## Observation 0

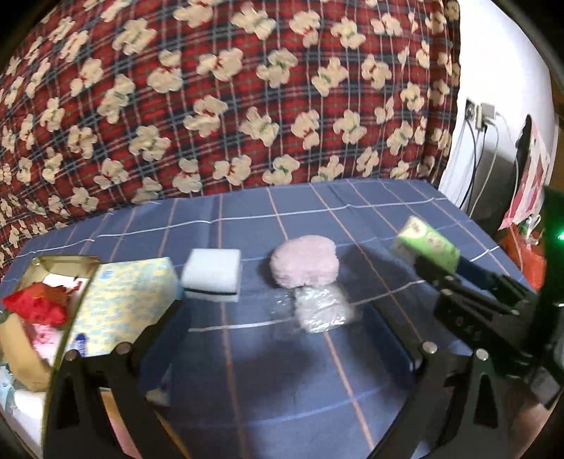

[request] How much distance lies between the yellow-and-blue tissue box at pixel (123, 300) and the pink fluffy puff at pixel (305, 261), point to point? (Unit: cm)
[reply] 16.8 cm.
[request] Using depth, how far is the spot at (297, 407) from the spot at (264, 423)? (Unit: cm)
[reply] 2.8 cm.
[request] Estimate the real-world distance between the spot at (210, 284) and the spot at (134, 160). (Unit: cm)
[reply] 29.1 cm.
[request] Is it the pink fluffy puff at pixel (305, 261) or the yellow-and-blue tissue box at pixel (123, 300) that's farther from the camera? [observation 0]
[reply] The pink fluffy puff.
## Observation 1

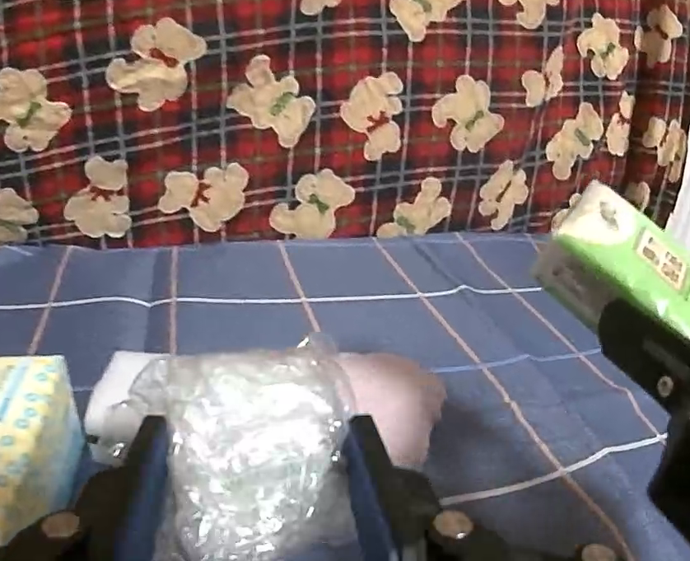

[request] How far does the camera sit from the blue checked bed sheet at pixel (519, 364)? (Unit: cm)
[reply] 30.6 cm.
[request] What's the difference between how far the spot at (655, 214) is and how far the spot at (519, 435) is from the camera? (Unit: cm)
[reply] 30.2 cm.
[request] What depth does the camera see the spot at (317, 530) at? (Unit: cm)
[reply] 11.1 cm.
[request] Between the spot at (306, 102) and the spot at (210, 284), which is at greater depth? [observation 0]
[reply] The spot at (306, 102).
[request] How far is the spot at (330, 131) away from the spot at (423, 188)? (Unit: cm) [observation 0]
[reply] 28.4 cm.
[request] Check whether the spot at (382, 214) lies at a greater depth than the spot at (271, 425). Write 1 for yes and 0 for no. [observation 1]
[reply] 1
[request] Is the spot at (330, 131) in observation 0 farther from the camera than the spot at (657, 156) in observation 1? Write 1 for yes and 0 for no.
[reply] 0
